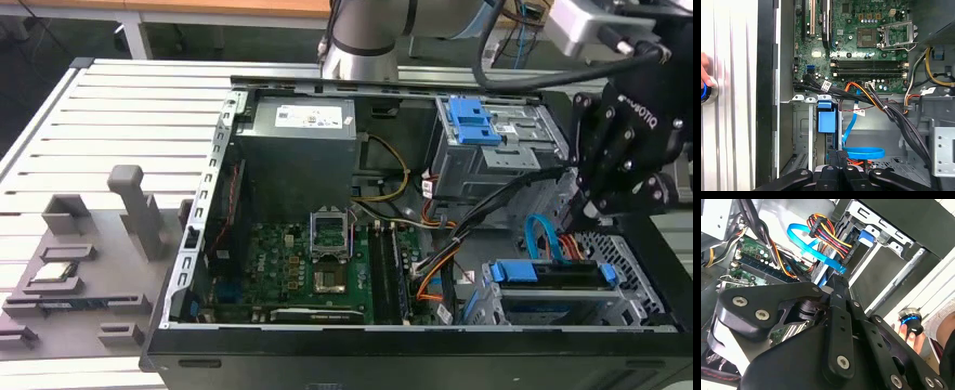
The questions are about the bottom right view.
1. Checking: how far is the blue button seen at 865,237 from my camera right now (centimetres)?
17.0 cm
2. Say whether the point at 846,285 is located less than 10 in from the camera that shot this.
yes
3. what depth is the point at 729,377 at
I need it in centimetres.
30.5 cm
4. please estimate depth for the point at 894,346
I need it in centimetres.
10.3 cm
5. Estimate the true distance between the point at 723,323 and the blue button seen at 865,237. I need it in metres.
0.154 m
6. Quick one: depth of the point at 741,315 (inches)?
2.5 in
